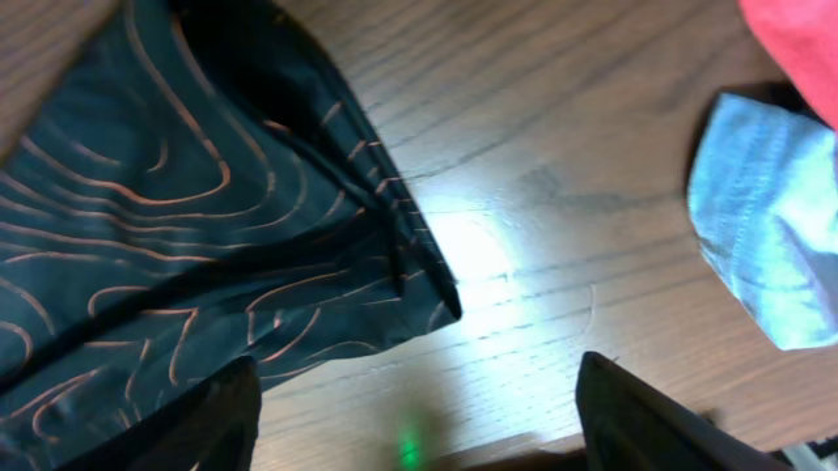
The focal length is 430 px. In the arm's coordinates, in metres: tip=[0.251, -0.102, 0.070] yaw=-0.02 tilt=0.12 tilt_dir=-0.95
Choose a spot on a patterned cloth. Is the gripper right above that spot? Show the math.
Patterned cloth: at (216, 240)
Where the gripper would land: (400, 219)
Offset right in the image ~ -0.071 m
Offset up in the image ~ -0.007 m
Image right, in the arm's axes = (cos(yaw), sin(yaw)) = (cos(-0.02), sin(-0.02)) = (1.000, -0.020)
Image up, in the arm's axes = (-sin(yaw), cos(yaw)) = (0.020, 1.000)
Move = offset right * image right + offset up * image up = -0.071 * (1.000, -0.020) + (-0.007) * (0.020, 1.000) = (-0.071, -0.006) m
Goal = tip + move = (0.251, -0.102) + (-0.071, -0.006) = (0.180, -0.108) m
Length of the move = sqrt((-0.071)**2 + (-0.006)**2) = 0.071 m
Lined up (within 0.02 m)? 0.071 >= 0.02, so no
